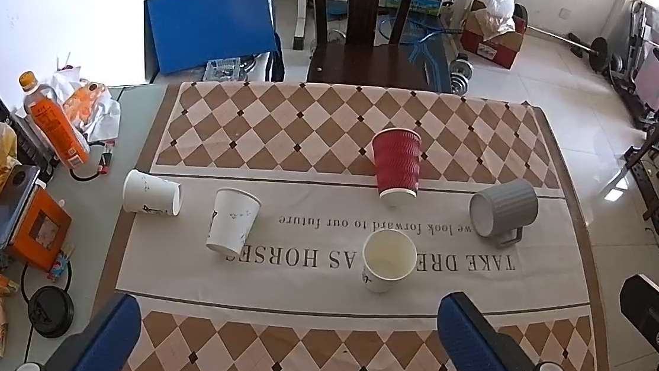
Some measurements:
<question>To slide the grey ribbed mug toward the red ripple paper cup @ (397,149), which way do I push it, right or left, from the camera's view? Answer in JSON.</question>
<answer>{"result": "left"}</answer>
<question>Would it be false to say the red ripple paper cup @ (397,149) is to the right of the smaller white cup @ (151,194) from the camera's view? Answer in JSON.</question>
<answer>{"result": "no"}</answer>
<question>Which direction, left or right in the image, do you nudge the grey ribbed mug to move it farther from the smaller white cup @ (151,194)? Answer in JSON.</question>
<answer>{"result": "right"}</answer>
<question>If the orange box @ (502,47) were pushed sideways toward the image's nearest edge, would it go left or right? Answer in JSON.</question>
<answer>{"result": "right"}</answer>
